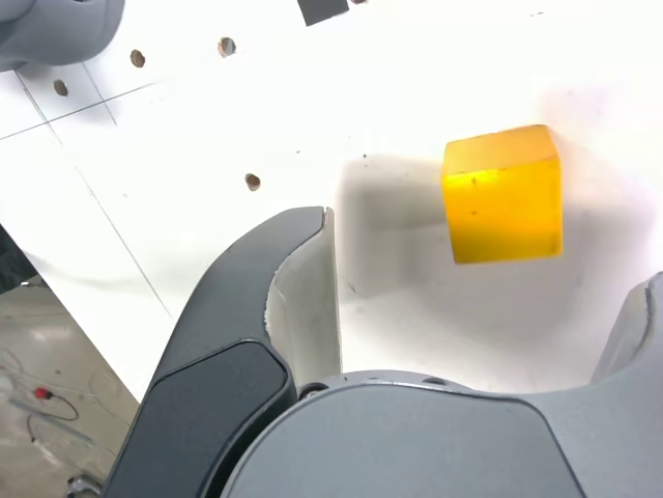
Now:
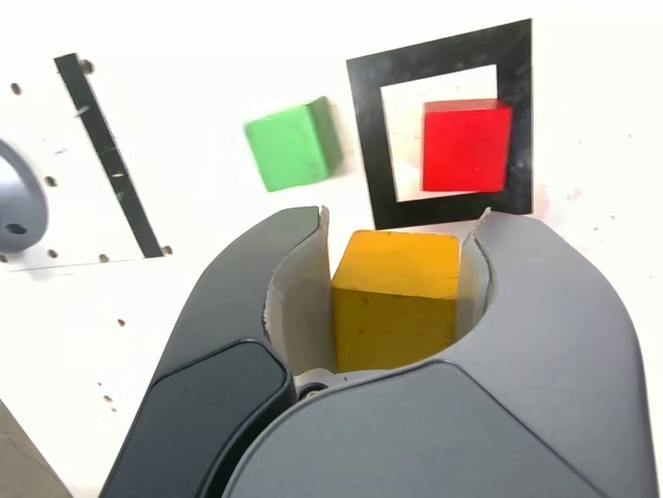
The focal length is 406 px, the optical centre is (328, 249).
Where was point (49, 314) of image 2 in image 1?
[141, 184]
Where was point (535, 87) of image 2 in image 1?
out of view
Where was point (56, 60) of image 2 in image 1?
out of view
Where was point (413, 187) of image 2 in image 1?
out of view
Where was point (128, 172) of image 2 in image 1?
out of view
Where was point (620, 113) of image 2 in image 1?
out of view
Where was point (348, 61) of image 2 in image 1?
out of view
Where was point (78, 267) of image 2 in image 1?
[186, 75]
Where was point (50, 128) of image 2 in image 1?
out of view
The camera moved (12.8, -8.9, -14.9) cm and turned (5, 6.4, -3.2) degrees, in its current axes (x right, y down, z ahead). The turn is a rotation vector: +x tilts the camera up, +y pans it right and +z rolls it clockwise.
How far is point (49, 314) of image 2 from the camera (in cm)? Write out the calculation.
In image 1: (141, 184)
Lens distortion: small
With the camera's turn undone = (141, 184) rotated by (-5, -6.4, 3.2) degrees = (89, 205)
Shift in y = 205 - 314 = -109 px
Pixels from centre = 205 - 249 = -44 px
Depth = (focal length * move down - pixels from centre * move ahead) / shift = (406 * (-8.9) - (-44) * (-14.9)) / (-109) = (-3613.4 - 655.6) / (-109) = -4269 / (-109) = 39.2 cm
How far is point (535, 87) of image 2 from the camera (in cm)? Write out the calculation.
In image 1: out of view, so can't triangulate
Estimated depth ≈ 21.6 cm
